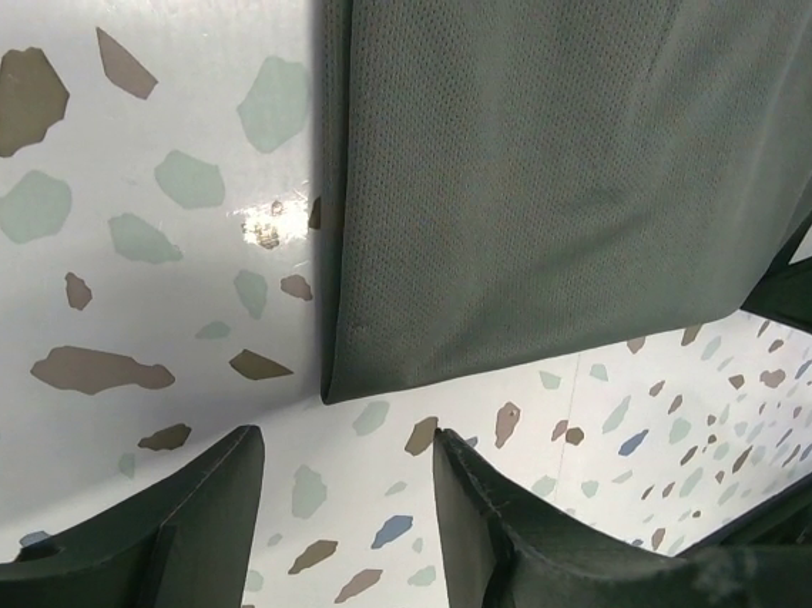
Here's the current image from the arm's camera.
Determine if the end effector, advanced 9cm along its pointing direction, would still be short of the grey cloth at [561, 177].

No.

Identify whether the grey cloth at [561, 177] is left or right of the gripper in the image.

right

